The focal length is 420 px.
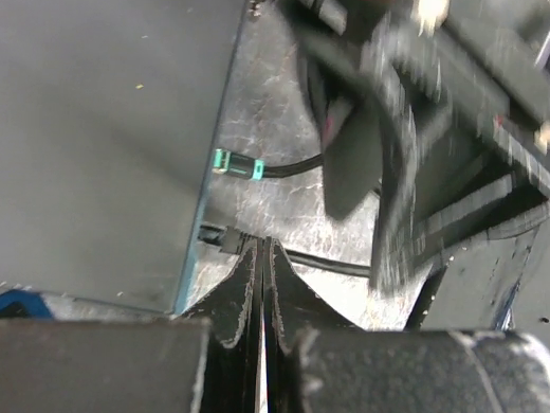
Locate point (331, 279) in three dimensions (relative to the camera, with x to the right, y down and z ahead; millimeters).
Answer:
(36, 46, 264)

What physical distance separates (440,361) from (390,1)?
0.10 metres

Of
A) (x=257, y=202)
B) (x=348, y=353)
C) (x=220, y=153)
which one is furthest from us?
(x=257, y=202)

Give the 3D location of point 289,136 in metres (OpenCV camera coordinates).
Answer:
(0.009, -0.045, 0.267)

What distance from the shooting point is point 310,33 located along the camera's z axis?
170 millimetres

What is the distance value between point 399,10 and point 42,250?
15.8 centimetres

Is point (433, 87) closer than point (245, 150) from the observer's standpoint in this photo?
Yes

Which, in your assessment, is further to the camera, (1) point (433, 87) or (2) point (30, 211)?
(2) point (30, 211)

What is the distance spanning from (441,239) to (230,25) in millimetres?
149

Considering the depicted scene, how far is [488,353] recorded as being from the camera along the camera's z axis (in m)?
0.03

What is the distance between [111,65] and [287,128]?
0.379 feet

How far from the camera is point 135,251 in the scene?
0.598 feet

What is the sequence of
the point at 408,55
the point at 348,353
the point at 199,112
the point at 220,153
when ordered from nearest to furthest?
the point at 348,353, the point at 408,55, the point at 199,112, the point at 220,153

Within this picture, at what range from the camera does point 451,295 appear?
0.966ft

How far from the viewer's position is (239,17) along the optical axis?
0.714 feet

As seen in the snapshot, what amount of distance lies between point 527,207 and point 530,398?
0.14 meters

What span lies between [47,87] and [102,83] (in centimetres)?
2.3

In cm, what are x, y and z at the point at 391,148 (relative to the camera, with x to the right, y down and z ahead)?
(3.7, -1.9, 13.3)

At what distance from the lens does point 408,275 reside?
175mm

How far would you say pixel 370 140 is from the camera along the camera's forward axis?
0.671ft

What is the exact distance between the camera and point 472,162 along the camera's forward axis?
0.493ft

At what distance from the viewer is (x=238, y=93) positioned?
259mm

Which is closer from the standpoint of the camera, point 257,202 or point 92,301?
point 92,301
